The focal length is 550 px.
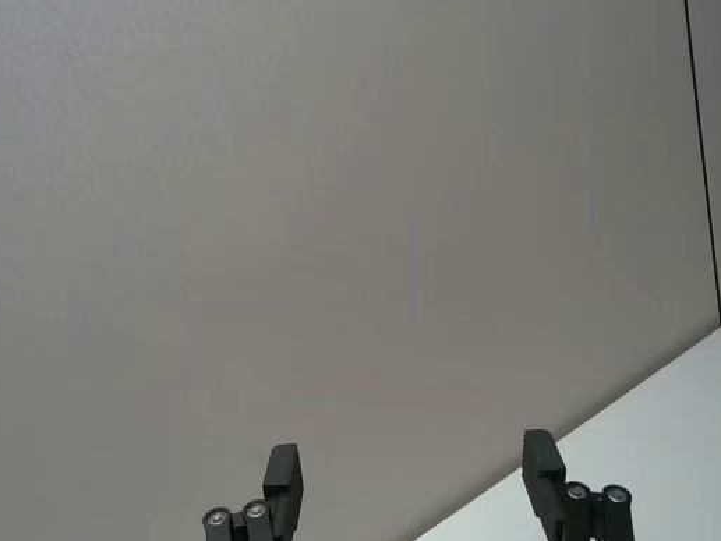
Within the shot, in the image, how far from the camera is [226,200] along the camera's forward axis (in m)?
0.303

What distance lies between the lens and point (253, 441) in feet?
1.081

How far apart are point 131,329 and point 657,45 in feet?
1.489

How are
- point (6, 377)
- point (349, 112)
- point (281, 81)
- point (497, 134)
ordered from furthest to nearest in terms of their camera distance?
point (497, 134) → point (349, 112) → point (281, 81) → point (6, 377)

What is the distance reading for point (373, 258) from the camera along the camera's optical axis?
1.146 feet

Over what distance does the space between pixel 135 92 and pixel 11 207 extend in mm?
79

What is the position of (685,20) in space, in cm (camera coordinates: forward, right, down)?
(45.6, 27.8, -21.5)

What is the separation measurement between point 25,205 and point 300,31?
0.167 meters

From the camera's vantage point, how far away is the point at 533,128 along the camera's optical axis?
0.396 m

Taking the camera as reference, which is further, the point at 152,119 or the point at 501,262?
the point at 501,262

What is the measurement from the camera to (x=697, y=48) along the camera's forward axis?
0.468 metres

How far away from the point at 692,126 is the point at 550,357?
252 millimetres

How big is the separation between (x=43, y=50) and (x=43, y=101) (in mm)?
22

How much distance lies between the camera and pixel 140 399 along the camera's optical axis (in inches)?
11.68

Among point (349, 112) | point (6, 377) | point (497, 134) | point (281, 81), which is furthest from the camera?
point (497, 134)

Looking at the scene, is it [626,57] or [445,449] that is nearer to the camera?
[445,449]

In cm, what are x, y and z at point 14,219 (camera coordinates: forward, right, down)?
(26.0, -16.1, -2.4)

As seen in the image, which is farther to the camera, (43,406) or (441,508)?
(441,508)

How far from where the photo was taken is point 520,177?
397 mm

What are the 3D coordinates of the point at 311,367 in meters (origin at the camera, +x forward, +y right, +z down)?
(0.340, -0.030, 0.060)

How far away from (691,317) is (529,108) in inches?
11.27

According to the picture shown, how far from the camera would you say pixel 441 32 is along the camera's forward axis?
1.148 feet

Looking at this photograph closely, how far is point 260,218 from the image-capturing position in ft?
1.026
